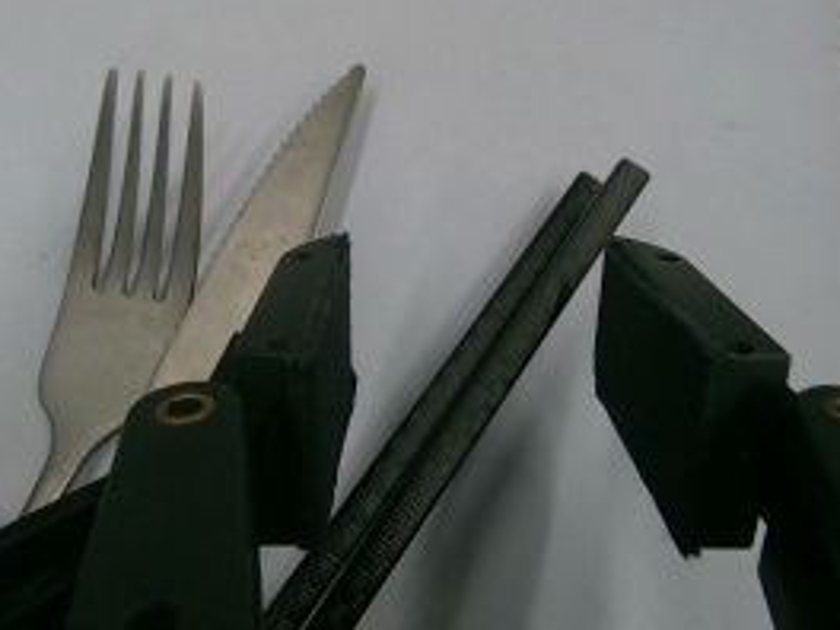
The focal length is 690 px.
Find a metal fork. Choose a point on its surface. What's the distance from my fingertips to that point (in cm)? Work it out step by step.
Where the fingertips would meet: pixel (479, 287), depth ≈ 11.2 cm
Metal fork: pixel (122, 310), depth ≈ 12.5 cm
Forward = object depth − fingertip depth = 12.5 − 11.2 = 1.3 cm
Right of the fingertips ≈ -6.3 cm
Down from the fingertips ≈ 0.5 cm
Total distance = √(forward² + right² + down²) = √(1.3² + (-6.3)² + 0.5²) = 6.5 cm
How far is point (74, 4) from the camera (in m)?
0.164
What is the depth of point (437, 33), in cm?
16.5
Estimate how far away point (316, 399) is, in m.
0.075
